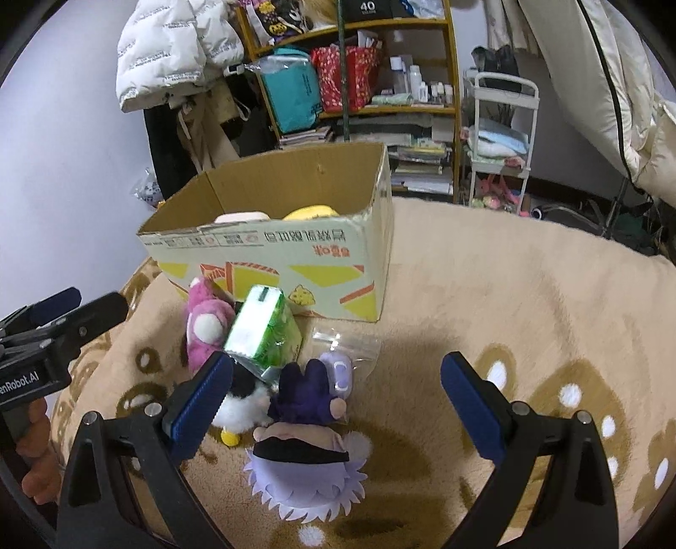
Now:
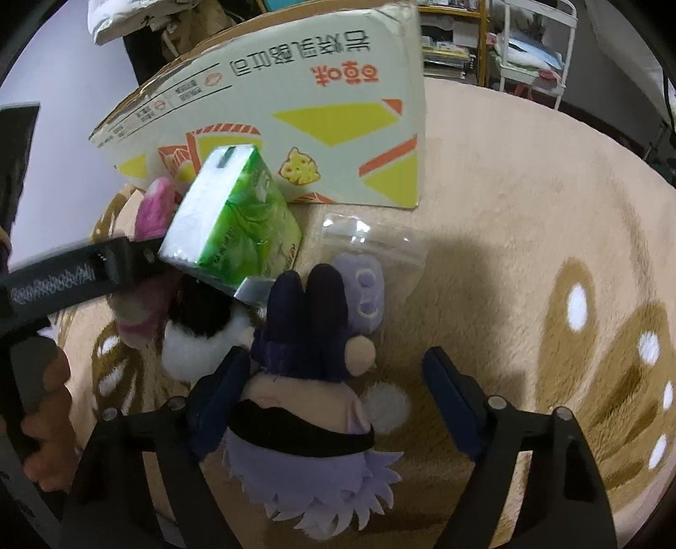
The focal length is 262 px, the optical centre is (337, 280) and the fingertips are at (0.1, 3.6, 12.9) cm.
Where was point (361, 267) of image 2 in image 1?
[337, 361]
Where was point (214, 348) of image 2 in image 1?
[244, 405]
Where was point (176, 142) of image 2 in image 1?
[216, 264]
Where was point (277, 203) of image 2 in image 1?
[290, 320]
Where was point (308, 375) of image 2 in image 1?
[308, 422]
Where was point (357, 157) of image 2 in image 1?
[338, 294]
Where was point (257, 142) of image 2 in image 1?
[277, 279]
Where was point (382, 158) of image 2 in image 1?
[353, 294]
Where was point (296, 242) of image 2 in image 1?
[299, 343]
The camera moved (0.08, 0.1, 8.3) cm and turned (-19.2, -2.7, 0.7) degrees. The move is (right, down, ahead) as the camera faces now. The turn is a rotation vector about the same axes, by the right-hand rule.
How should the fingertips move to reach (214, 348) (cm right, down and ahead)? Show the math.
Same point in image 1: (244, 405)
Lens distortion: significant, but it mostly cancels in the depth
Without the rotation = (244, 405) rotated by (19.2, 2.7, -0.7) degrees = (266, 309)
Disparity in x = 266 - 214 = 52 px
Pixels from centre = 266 - 337 = -71 px
Depth = (focal length · move right - pixels from centre · move ahead) / disparity = (262 · 0.08 - (-71) · 8.3) / 52 = (20.96 - (-589.3)) / 52 = 610.26 / 52 = 11.7 cm
Right of the camera ≈ -6.1 cm
Down from the camera ≈ 3.4 cm
From the fingertips = (right, down, depth) - fingertips = (-6.1, 3.4, 11.7) - (0.1, 3.6, 12.9) = (-6.2, -0.2, -1.2) cm
Would the fingertips close on that exact spot? no
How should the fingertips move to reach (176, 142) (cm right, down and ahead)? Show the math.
Same point in image 1: (216, 264)
Lens distortion: too large to triangulate
Depth by eye ≈ 12.1 cm
Right of the camera ≈ -9.8 cm
Down from the camera ≈ -8.4 cm
From the fingertips = (right, down, depth) - fingertips = (-9.8, -8.4, 12.1) - (0.1, 3.6, 12.9) = (-9.9, -12.0, -0.8) cm
Would the fingertips close on that exact spot? no
